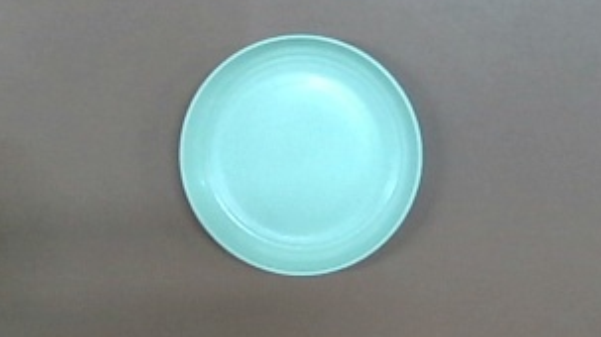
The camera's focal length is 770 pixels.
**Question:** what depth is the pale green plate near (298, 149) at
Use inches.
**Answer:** 25.3 in

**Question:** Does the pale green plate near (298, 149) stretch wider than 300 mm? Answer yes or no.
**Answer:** no

